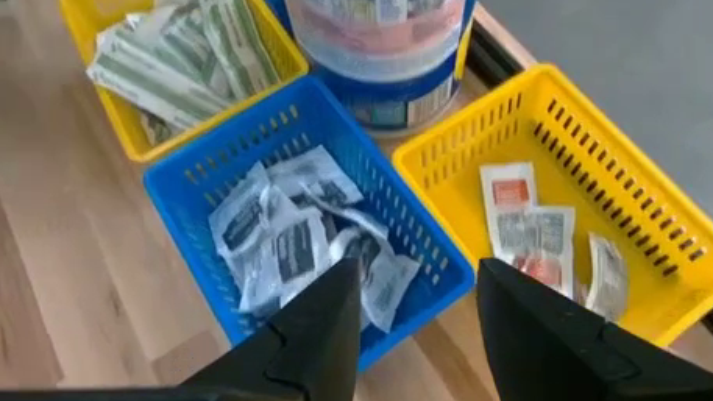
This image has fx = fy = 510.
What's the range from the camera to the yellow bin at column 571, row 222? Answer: Around 29.3 centimeters.
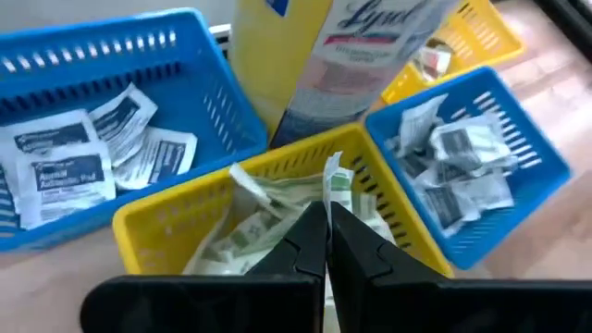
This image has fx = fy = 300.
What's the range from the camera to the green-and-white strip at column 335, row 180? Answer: Around 11.9 centimeters.
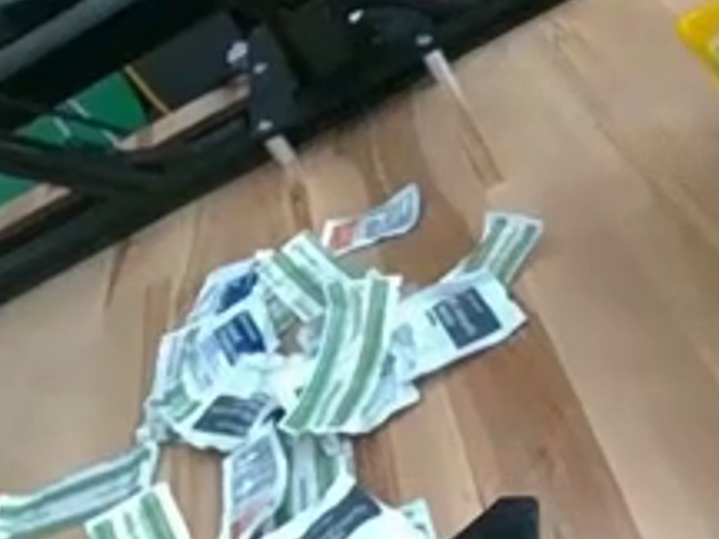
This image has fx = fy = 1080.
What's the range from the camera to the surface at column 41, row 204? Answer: Around 78.1 centimeters.
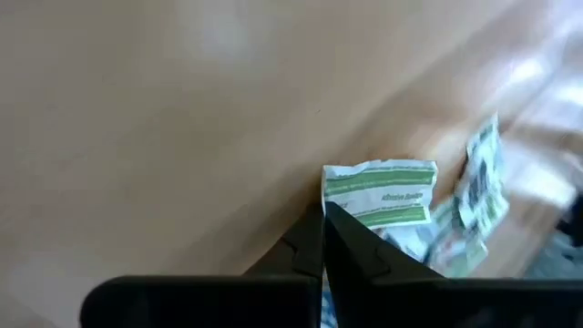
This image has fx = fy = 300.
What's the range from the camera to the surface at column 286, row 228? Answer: Around 10.2 centimeters.
